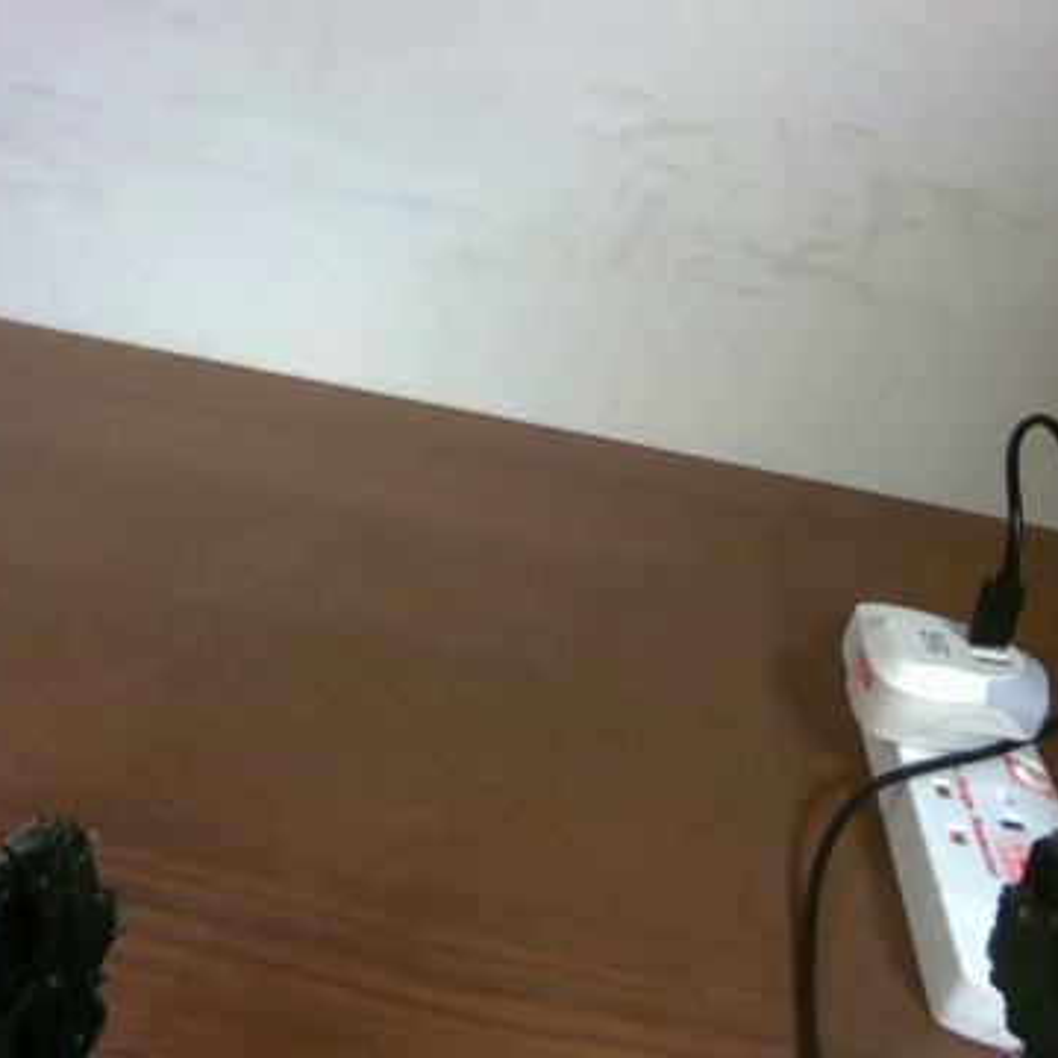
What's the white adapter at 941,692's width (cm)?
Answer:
Around 5.0 cm across.
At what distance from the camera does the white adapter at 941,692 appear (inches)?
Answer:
Close to 13.7 in.
